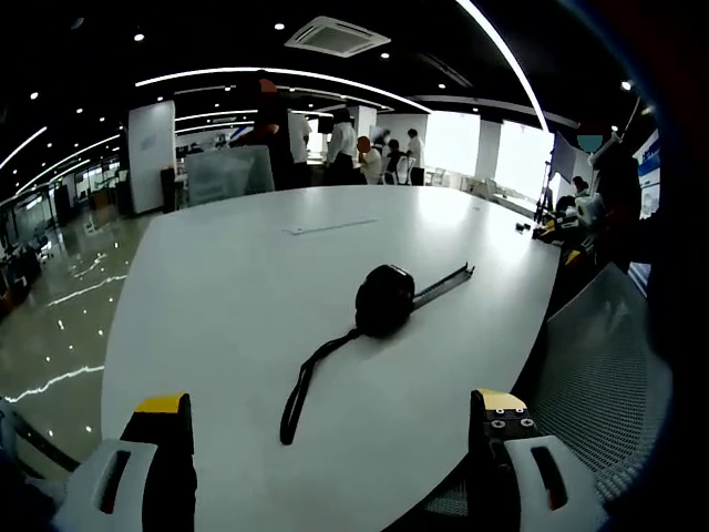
* **the surface at (406,112) depth:** 604.5 cm
* **closer one (the tape measure seen at (383,298), the strap seen at (304,382)):** the strap
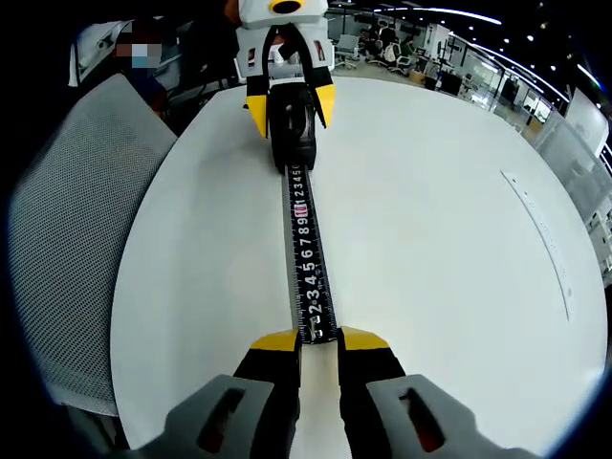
* **the blade seen at (309,278) depth:** 13.0 cm
* **closer one (the surface at (158,272), the surface at (477,316)):** the surface at (477,316)
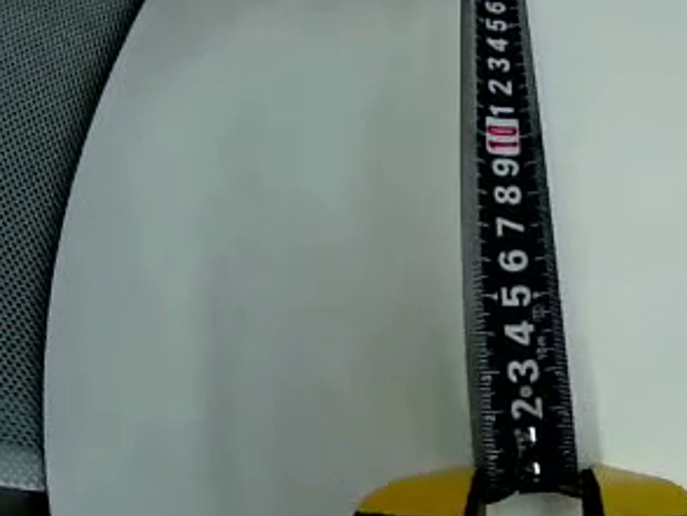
* **the surface at (456,136) depth:** 15.9 cm
* **closer one (the blade seen at (508,201), the surface at (232,78)):** the blade seen at (508,201)
